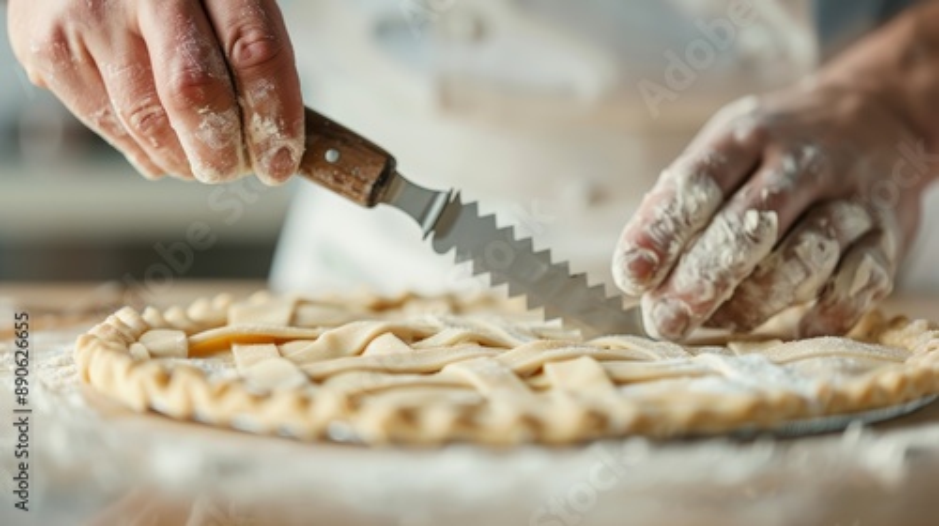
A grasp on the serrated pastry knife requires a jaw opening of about 2.3 cm.
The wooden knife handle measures 2.4 cm across.
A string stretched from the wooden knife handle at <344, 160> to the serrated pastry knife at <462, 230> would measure 5.6 cm.
